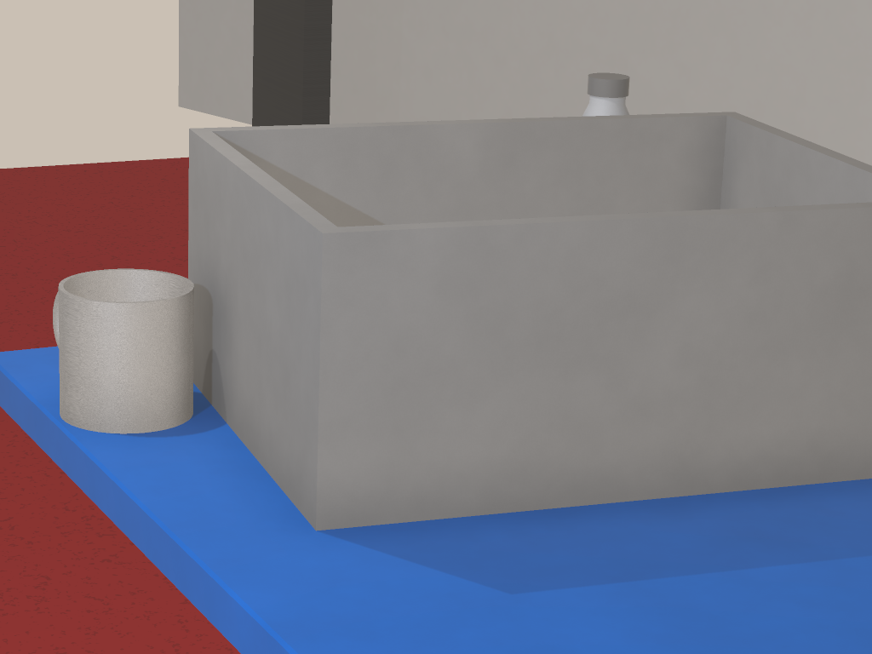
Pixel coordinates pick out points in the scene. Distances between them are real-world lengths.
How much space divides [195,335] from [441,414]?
0.289 metres

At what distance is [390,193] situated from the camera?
4.963 feet

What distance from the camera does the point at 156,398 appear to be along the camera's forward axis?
4.561ft

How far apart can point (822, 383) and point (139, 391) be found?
418mm

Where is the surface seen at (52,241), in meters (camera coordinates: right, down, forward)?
(-0.907, -0.202, 5.277)

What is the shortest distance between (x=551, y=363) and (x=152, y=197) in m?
4.584

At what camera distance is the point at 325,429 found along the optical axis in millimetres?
1226

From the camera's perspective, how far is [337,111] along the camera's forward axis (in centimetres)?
648.2

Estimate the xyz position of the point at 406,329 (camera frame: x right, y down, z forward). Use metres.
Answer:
(-0.016, 0.001, 1.226)

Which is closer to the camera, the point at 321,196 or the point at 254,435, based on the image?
the point at 254,435

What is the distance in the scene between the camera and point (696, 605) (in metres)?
1.157

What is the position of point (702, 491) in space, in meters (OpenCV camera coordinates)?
(0.158, 0.098, 1.320)

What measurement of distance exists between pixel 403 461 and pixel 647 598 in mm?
167

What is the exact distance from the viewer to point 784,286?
1.301 metres

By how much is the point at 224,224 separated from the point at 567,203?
0.281 metres

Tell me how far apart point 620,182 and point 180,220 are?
13.260 feet

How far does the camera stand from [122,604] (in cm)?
321.0

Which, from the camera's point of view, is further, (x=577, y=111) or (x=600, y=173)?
(x=577, y=111)

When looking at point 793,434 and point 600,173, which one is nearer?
point 793,434

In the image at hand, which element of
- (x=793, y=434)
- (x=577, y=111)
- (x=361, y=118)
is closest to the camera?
(x=793, y=434)

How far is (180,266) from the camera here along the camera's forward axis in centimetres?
509.6

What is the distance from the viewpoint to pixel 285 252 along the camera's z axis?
4.149 feet

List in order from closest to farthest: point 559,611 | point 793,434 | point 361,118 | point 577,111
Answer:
1. point 559,611
2. point 793,434
3. point 577,111
4. point 361,118
